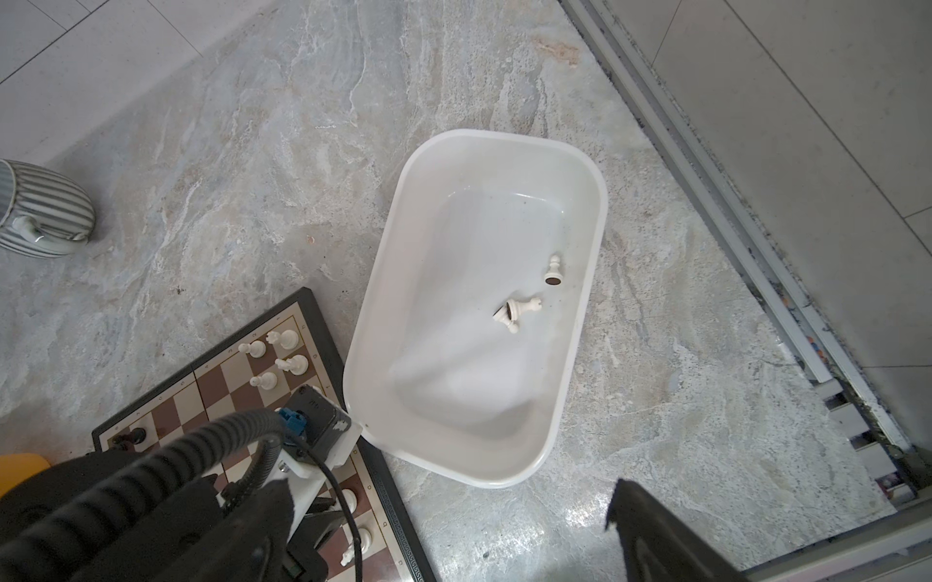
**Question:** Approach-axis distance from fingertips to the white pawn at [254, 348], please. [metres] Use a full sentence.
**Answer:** The gripper's remaining advance to be level with the white pawn at [254, 348] is 0.220 metres.

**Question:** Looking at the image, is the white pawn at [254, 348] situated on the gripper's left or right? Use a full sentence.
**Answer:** Relative to my fingers, the white pawn at [254, 348] is on my left.

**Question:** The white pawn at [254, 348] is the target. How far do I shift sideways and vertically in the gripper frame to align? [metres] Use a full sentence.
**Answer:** In the tool frame, pointing the fingers straight at the white pawn at [254, 348] calls for a shift of 0.193 metres left and 0.090 metres down.

